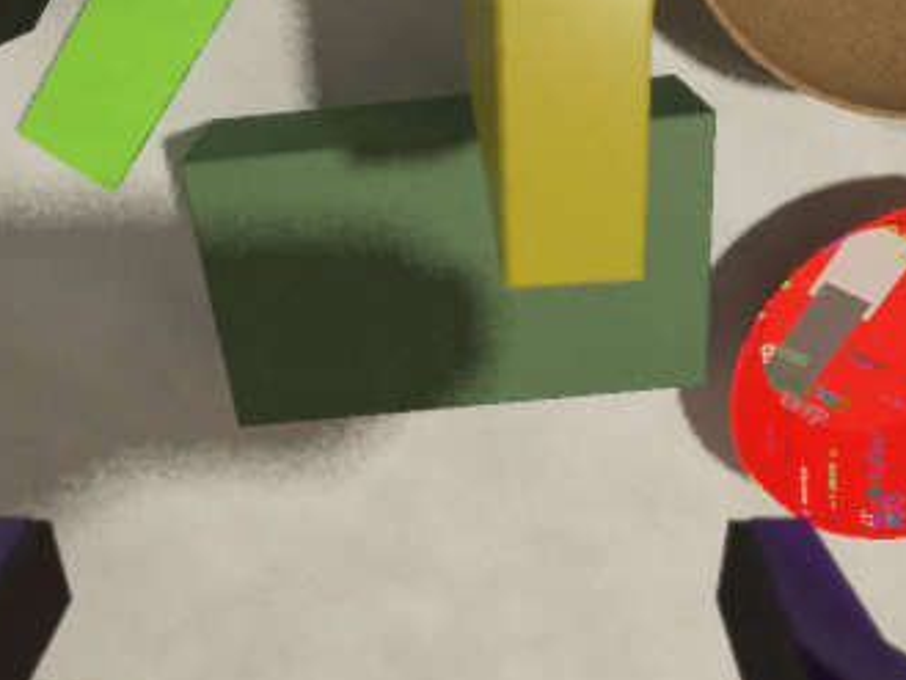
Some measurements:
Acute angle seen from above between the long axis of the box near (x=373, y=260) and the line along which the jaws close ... 5°
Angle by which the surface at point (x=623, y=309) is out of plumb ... 90°
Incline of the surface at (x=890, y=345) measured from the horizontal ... 0°
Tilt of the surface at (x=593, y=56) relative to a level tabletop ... 0°
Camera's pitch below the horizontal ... 64°
